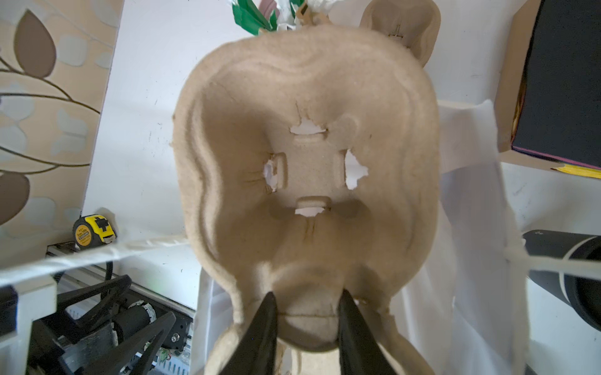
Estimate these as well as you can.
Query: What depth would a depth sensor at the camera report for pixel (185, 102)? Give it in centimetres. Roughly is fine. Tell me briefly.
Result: Close to 8cm.
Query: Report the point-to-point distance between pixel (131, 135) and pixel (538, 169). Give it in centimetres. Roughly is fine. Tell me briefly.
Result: Roughly 74cm in a straight line.
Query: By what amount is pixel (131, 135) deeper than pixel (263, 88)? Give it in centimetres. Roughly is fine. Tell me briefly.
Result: 38cm, approximately.
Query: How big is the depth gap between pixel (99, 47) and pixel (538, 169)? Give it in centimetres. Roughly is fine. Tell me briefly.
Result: Pixel (99, 47) is 22cm farther back.
